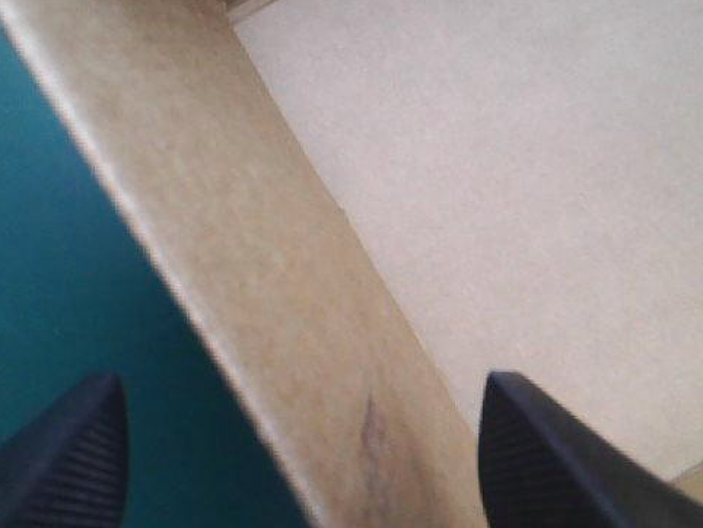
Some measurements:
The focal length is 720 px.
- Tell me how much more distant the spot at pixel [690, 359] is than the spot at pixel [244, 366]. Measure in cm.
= 11.5
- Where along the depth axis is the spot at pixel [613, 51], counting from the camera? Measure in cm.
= 19.4
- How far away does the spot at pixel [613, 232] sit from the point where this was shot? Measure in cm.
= 20.1
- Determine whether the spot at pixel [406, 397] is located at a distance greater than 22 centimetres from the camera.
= No
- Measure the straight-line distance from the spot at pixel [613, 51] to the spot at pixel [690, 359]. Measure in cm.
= 8.7
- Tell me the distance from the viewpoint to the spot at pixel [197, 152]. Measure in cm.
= 11.5
